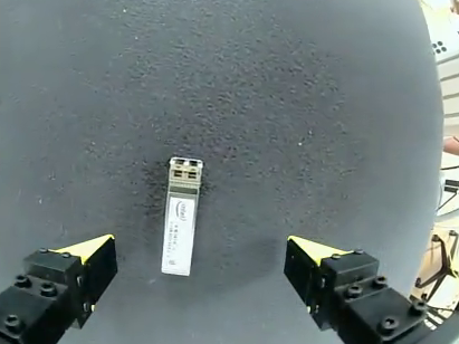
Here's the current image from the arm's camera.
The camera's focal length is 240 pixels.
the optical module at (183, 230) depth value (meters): 0.10
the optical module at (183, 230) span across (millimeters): 13
